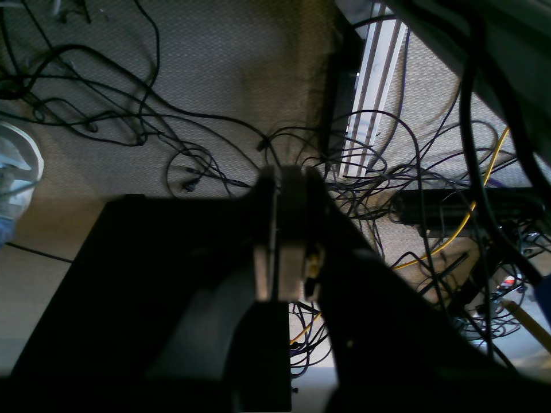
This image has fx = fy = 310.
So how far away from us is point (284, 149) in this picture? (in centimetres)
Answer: ~70.8 cm.
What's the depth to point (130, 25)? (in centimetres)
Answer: ~55.9 cm.
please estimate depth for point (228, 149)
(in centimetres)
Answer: ~71.8 cm.
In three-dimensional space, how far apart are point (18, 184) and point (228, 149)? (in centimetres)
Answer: ~50.1 cm.
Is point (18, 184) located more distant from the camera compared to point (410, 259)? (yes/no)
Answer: No.
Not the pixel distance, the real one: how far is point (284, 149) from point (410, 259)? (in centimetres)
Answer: ~60.2 cm.
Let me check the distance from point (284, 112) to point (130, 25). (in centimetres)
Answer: ~31.6 cm.
